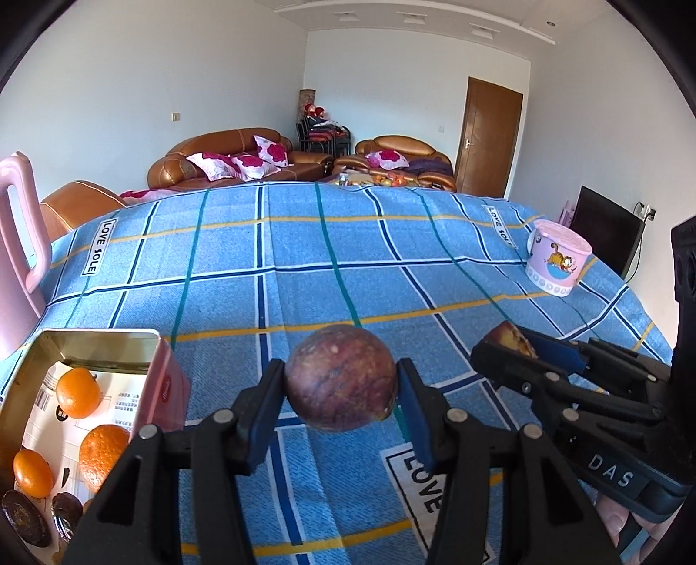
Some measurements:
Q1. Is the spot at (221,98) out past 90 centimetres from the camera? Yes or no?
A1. Yes

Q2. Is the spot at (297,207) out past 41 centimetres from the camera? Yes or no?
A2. No

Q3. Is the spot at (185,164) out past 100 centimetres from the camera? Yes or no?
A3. Yes

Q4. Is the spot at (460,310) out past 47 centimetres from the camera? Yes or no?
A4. No

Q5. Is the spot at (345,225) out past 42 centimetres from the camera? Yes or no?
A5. No

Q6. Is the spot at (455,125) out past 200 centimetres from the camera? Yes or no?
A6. Yes

